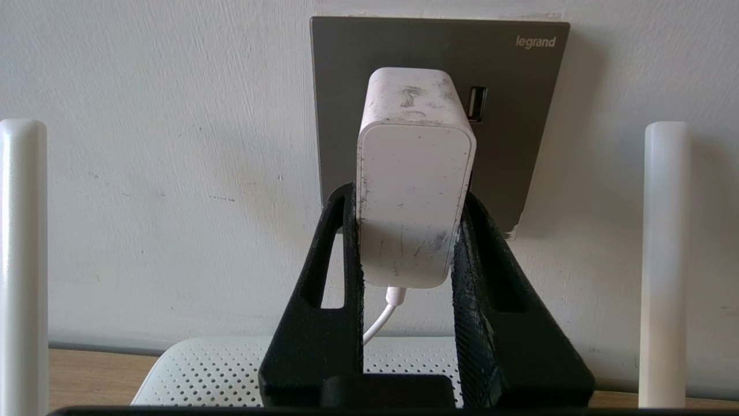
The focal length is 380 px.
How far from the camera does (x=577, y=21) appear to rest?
13.6 cm

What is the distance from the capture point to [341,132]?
0.155 m

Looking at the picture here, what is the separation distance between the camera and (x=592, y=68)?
0.467 ft

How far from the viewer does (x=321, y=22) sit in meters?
0.137

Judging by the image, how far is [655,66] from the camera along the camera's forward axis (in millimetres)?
141

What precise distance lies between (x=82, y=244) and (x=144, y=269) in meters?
0.036

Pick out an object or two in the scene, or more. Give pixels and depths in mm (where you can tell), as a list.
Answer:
- white adapter (412,191): 109 mm
- thin white cord (377,321)
- dark grey wall socket (519,115): 147 mm

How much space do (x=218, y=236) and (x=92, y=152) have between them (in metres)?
0.073

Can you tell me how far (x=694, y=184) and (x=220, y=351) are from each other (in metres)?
0.248

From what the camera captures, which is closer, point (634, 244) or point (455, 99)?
point (455, 99)

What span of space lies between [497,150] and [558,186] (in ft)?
0.119

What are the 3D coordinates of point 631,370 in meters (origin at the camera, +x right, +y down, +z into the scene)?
(0.151, 0.089, 0.213)

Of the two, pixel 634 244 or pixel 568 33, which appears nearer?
pixel 568 33

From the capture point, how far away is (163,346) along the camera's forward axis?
0.253 meters

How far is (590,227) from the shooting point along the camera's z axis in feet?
0.574

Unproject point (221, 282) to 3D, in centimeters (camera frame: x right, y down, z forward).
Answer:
(-8.6, 4.0, 21.9)

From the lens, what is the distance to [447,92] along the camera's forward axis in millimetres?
115

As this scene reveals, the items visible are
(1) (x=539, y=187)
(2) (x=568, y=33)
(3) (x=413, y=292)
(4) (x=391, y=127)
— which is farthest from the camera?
(3) (x=413, y=292)
